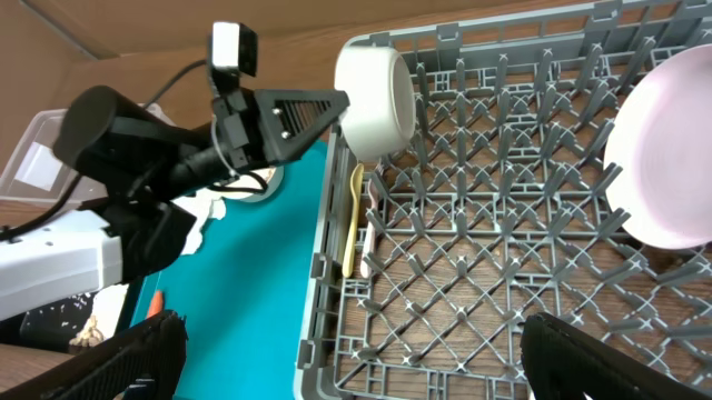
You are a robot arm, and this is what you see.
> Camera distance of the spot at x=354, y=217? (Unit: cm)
48.2 cm
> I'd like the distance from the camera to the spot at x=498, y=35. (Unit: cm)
48.3 cm
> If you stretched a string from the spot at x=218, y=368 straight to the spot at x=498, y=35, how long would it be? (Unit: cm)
59.6 cm
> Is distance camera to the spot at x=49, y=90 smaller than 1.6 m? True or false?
true
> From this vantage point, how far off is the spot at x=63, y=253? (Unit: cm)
27.4 cm
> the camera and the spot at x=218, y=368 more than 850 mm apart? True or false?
false
